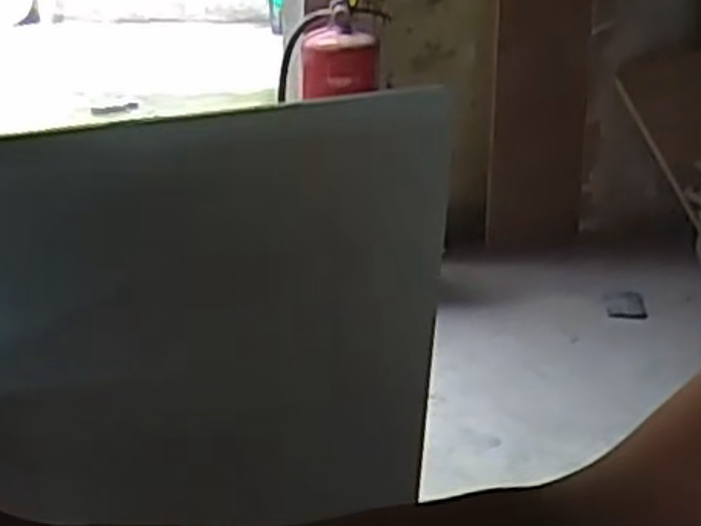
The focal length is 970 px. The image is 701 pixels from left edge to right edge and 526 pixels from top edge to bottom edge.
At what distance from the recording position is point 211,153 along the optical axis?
449mm

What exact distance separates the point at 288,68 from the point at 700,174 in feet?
3.218

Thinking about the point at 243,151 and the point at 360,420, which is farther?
the point at 360,420

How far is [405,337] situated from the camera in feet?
1.643

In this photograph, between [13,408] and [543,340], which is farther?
[543,340]

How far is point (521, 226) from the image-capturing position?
89.44 inches

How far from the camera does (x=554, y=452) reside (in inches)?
62.79

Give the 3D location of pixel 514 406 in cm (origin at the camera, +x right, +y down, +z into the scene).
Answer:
(27.8, 24.8, 169.6)

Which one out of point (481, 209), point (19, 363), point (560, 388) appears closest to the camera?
point (19, 363)

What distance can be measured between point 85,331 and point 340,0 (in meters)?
1.573

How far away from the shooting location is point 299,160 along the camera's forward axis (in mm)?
458

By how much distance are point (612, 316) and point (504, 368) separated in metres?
0.337

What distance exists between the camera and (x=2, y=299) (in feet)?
1.383

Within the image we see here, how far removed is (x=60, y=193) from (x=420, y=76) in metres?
1.929

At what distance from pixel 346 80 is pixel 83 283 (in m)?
1.609

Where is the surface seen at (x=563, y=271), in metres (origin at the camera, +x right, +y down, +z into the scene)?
(0.460, 0.024, 2.220)

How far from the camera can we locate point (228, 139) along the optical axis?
17.87 inches

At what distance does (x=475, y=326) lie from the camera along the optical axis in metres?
1.937

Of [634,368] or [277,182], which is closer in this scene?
[277,182]

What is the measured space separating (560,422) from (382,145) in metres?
1.284

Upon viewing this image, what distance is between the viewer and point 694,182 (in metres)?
2.334

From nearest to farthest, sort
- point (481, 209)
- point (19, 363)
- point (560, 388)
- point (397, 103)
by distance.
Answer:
point (19, 363), point (397, 103), point (560, 388), point (481, 209)

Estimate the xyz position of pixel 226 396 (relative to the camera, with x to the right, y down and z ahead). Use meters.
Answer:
(-0.062, 0.067, 0.483)
